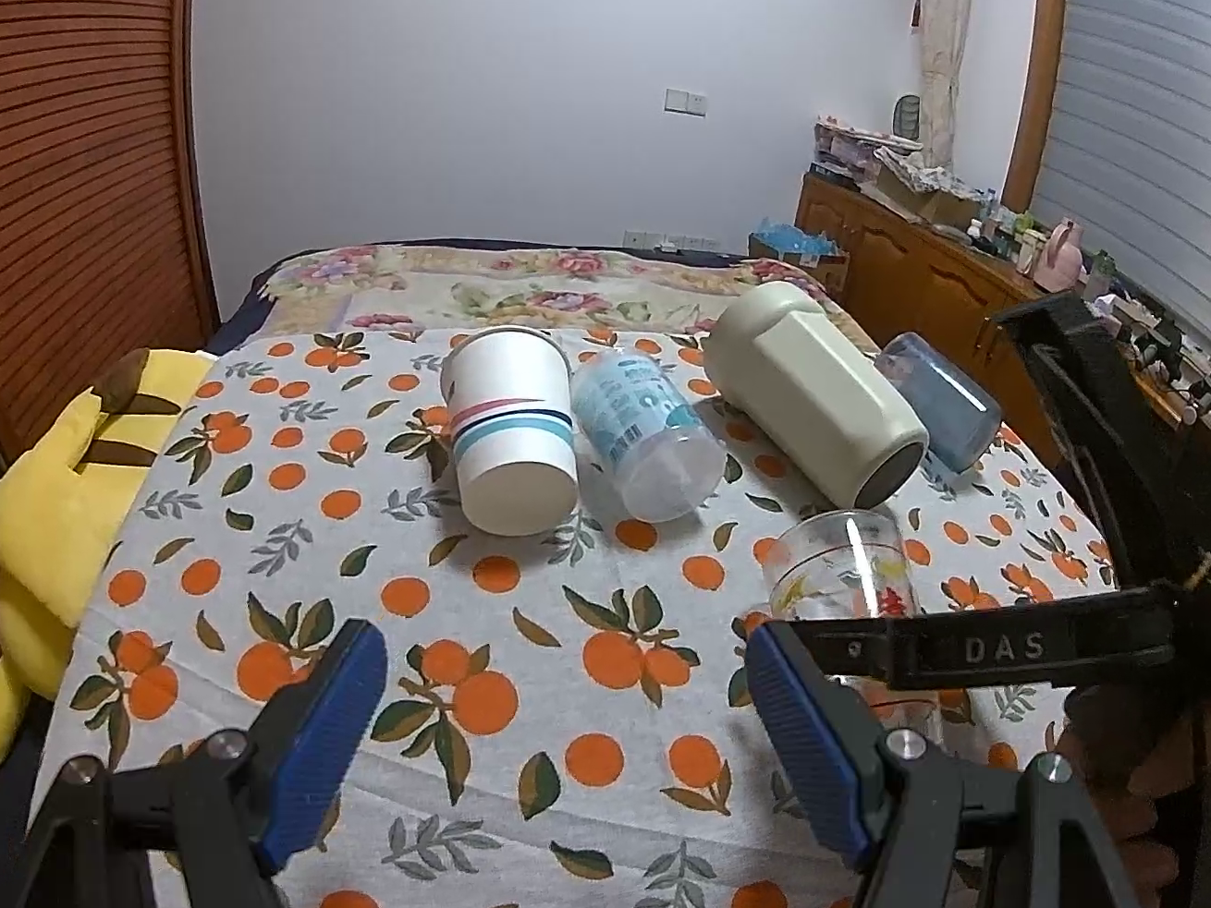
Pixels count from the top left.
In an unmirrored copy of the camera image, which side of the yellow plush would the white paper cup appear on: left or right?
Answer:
right
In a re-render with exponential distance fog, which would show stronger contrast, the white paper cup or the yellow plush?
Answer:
the white paper cup
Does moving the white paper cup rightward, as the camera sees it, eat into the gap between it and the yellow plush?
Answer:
no
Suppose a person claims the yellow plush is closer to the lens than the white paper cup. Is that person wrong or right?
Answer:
wrong
